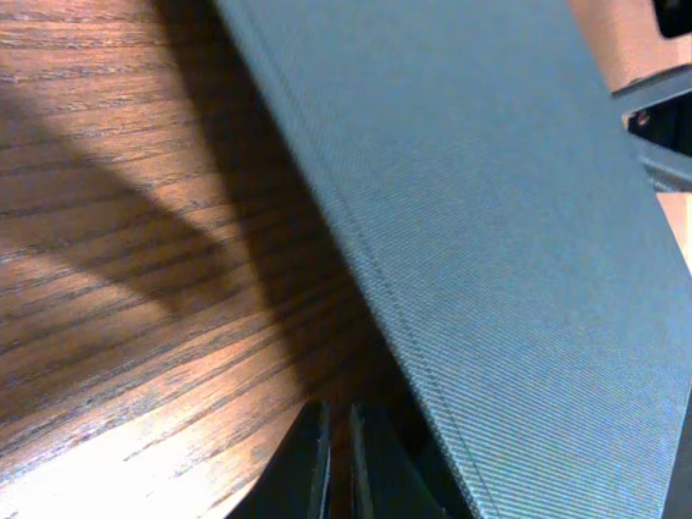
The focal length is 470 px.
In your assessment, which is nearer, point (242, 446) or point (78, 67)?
point (78, 67)

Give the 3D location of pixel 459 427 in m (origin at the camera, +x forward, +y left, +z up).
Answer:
(0.087, -0.021, -0.031)

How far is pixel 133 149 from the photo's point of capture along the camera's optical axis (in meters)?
0.11

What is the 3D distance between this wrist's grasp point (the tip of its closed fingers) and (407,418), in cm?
9.7

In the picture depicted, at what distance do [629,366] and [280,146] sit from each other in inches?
4.85

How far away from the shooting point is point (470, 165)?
11.5 cm

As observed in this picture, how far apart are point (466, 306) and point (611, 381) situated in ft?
0.21

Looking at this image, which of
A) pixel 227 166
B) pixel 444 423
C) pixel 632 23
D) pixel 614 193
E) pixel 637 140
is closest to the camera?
pixel 444 423

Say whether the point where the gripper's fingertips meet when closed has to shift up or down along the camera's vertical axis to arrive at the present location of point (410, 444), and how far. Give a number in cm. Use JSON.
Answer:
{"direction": "down", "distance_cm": 3.9}

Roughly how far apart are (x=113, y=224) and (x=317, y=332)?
7.0 cm

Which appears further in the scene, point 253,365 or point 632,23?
point 632,23

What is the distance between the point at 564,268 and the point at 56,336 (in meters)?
0.13

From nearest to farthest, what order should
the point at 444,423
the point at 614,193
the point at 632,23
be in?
the point at 444,423 → the point at 614,193 → the point at 632,23

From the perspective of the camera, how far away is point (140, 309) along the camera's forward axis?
0.354 ft

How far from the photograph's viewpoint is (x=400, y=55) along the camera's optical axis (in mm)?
109

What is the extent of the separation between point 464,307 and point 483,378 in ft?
0.05

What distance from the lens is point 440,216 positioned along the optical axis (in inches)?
3.97

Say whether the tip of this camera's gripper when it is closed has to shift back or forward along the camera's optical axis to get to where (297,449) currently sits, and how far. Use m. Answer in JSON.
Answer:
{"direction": "back", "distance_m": 0.024}

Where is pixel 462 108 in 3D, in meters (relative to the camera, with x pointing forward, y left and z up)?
(0.121, -0.030, 0.039)

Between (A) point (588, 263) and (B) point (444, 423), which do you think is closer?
(B) point (444, 423)

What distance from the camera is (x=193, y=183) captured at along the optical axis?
11.8 cm

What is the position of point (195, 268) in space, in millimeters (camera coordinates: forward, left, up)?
(118, 38, -2)

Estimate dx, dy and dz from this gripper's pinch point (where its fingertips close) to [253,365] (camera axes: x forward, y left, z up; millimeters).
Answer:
(35, 25, 4)

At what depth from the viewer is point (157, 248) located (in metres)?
0.11

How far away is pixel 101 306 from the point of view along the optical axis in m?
0.10

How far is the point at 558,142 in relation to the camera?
6.09 inches

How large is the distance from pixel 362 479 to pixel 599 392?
8.7 centimetres
